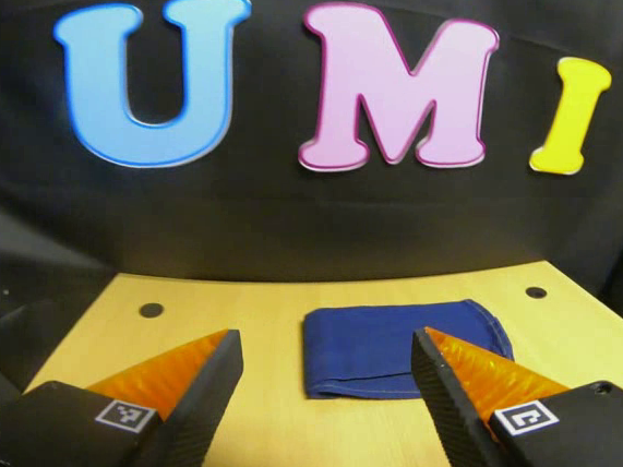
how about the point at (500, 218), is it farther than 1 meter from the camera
no

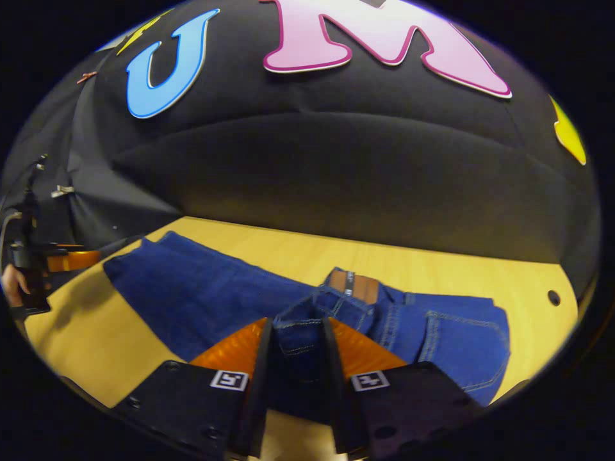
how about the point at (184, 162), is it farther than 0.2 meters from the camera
yes

